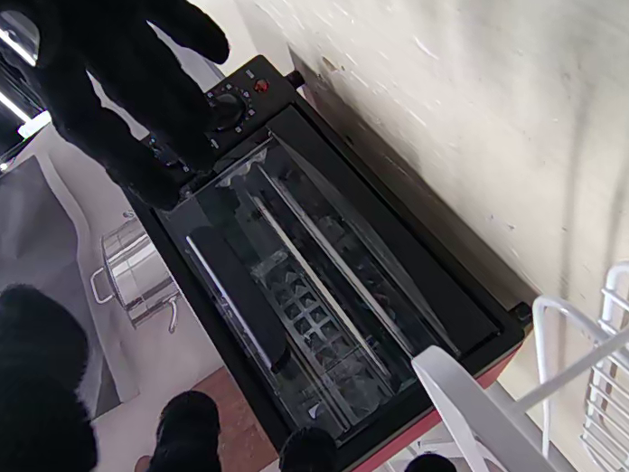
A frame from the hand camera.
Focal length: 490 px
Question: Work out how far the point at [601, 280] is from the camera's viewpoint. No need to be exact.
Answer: 25 centimetres

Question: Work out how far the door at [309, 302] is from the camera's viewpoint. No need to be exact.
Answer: 35 centimetres

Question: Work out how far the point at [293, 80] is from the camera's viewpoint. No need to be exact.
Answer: 46 centimetres

